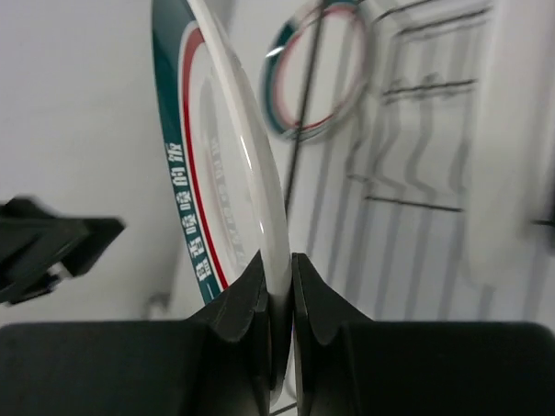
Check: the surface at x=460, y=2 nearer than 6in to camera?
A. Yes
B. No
B
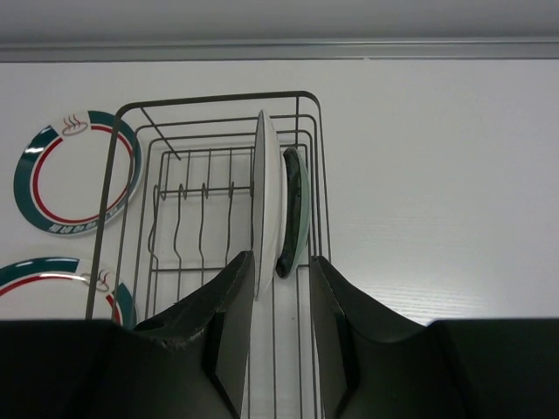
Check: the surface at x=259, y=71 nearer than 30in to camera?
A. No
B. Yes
B
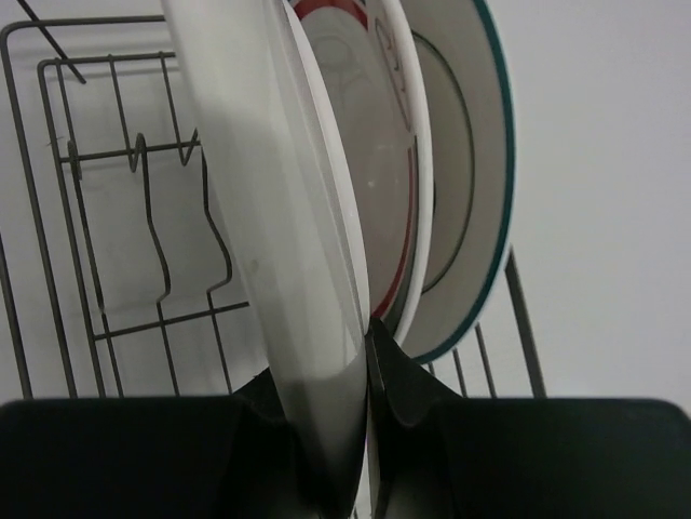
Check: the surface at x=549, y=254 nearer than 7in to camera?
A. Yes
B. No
B
